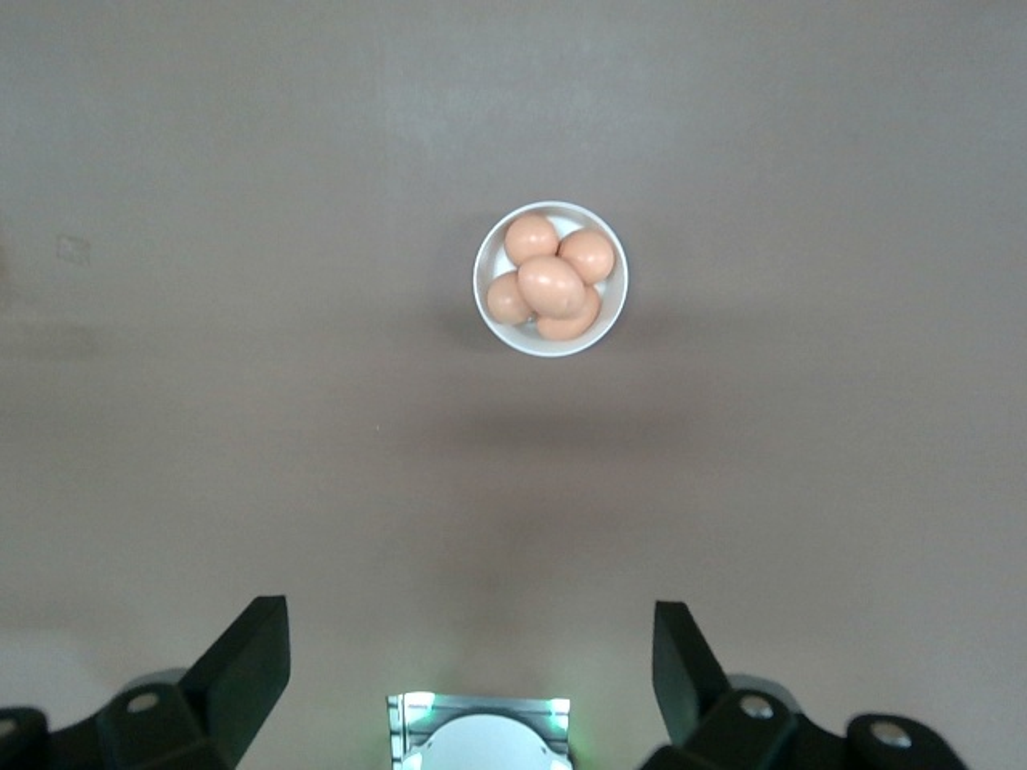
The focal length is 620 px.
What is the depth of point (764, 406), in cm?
54.8
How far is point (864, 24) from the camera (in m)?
0.457
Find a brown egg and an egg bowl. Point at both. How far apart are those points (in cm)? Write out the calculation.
Brown egg: pixel (533, 236), depth ≈ 46.5 cm
Egg bowl: pixel (568, 217), depth ≈ 48.5 cm
Offset across the image ≈ 3.5 cm
Depth offset = 48.5 - 46.5 = 2.0 cm
Total distance = √(offset across the image² + depth offset²) = √(3.5² + 2.0²) = 4.0 cm
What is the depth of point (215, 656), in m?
0.121
